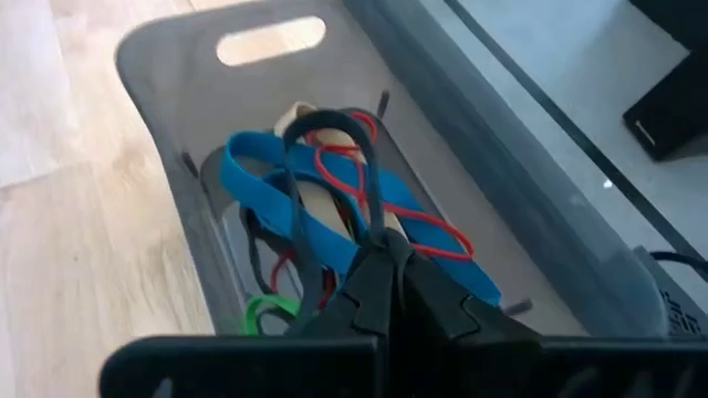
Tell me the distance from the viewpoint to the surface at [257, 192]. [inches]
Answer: roughly 6.8 in
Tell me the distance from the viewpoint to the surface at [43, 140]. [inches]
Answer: roughly 8.2 in
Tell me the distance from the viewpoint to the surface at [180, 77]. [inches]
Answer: roughly 6.5 in
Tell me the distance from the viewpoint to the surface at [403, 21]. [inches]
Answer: roughly 7.2 in
